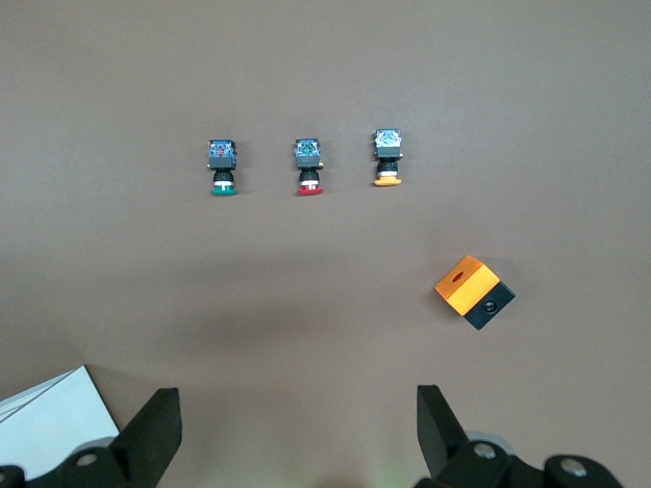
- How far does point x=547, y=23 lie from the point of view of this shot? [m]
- 0.56 metres
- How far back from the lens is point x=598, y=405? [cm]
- 65 centimetres
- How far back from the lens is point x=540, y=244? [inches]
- 24 inches
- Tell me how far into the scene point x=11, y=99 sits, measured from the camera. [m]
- 0.61 metres
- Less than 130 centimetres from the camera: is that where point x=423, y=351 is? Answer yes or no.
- yes
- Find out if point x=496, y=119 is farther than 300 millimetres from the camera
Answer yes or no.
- yes
